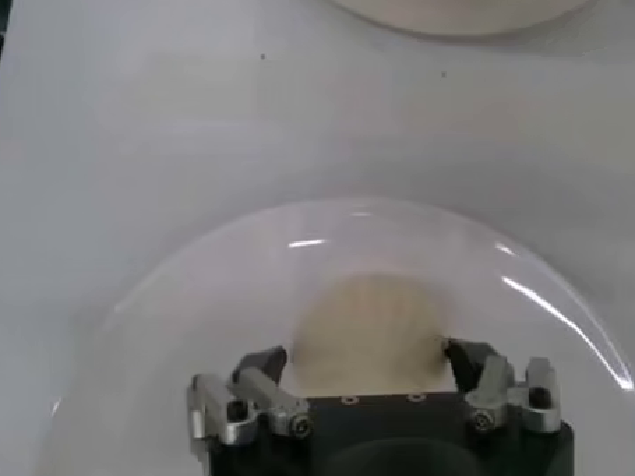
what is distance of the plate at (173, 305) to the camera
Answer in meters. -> 0.243 meters
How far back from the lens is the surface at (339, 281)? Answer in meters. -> 0.248 meters
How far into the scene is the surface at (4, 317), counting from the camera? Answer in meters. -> 0.255 meters
